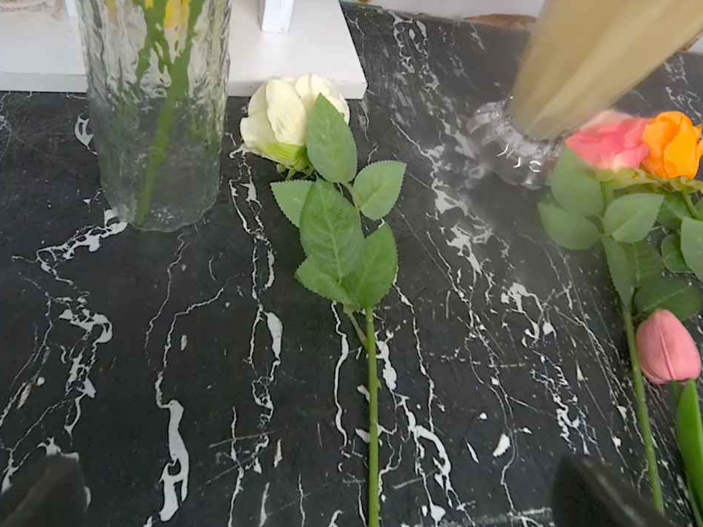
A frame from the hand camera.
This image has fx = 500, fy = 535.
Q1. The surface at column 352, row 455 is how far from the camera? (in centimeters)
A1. Close to 29.1 centimeters.

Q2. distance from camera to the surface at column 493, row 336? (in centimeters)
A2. It's roughly 35.5 centimeters from the lens.

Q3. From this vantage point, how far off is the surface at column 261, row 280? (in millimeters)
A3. Maybe 326 millimeters.

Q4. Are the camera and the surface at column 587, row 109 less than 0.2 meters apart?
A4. no

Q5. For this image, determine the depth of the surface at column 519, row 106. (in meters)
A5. It's about 0.407 meters away.

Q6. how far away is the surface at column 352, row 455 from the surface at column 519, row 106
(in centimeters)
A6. About 28.4 centimeters.

